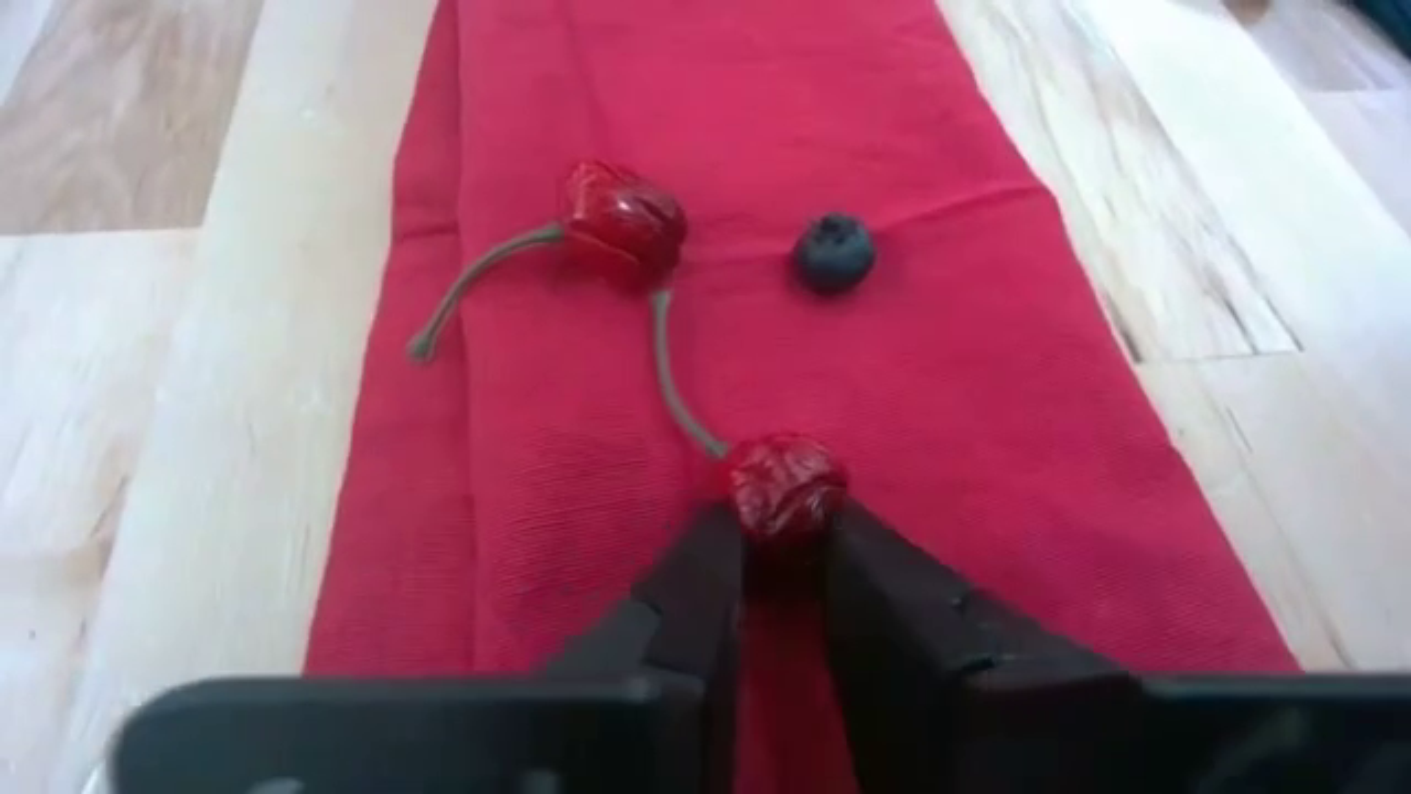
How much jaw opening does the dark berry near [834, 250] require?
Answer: I'd say 1.5 centimeters.
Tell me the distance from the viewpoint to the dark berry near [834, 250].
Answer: Estimated at 13.1 centimeters.
